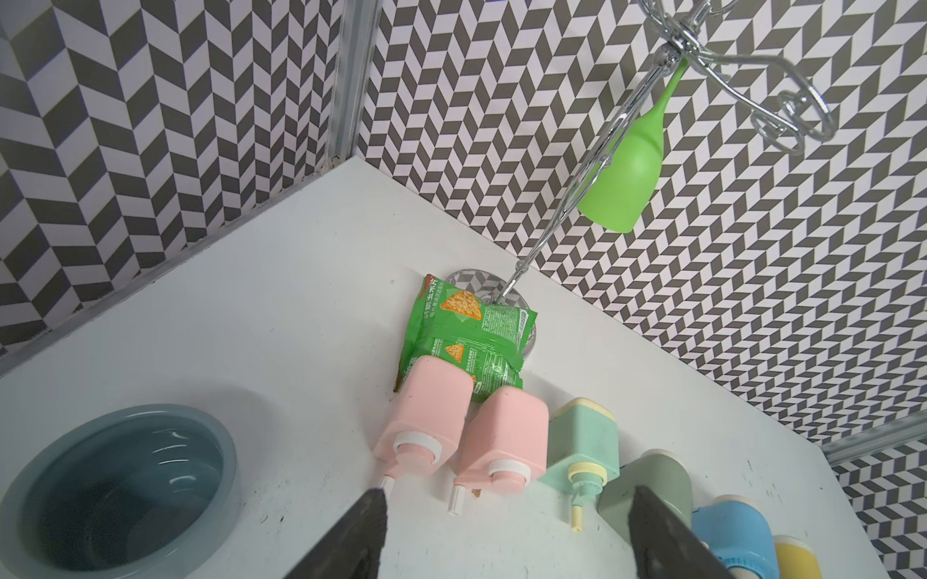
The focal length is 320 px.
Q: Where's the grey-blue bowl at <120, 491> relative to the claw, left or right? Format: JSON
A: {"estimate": "left"}
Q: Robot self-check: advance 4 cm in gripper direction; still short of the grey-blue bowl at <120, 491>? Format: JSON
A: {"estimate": true}
